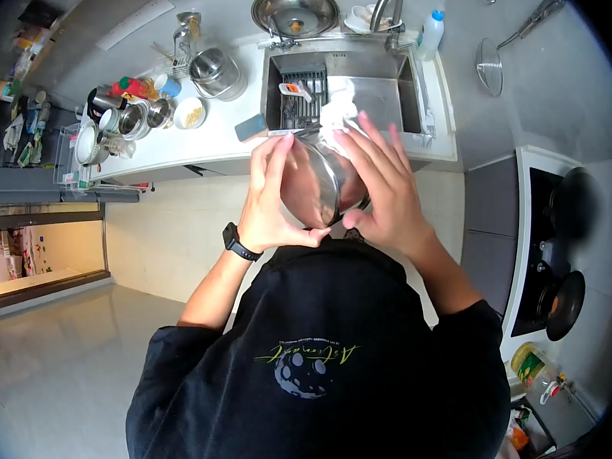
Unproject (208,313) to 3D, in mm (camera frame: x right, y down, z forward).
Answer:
(-156, 138, 347)

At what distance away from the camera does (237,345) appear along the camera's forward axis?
0.871ft

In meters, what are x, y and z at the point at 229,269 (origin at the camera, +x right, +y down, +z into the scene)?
(-0.116, 0.061, 0.347)

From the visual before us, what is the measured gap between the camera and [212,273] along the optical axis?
0.359m

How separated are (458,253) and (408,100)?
3.450ft

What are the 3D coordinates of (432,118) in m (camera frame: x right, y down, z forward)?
(0.454, -0.386, 0.688)

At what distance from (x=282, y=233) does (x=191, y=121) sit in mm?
741

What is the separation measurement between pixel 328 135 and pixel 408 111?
34.02 inches

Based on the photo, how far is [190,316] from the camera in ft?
1.149

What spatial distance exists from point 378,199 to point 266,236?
155mm

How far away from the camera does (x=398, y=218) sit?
0.261 metres

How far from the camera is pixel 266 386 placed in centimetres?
20.2

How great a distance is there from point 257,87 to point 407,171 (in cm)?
74.7

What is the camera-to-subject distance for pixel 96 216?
1.704 metres

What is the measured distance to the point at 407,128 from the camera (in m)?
0.889

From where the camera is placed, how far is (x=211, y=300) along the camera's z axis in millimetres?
346

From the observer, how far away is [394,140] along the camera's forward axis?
272mm
